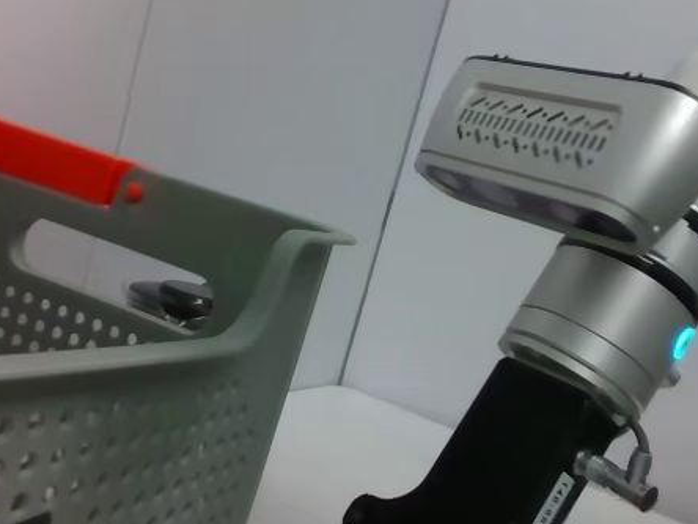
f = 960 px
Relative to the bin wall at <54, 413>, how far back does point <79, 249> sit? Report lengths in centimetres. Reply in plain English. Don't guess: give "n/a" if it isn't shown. The distance from the camera to point <79, 249> exceeds that to the bin wall at <54, 413> by 37.3 cm.
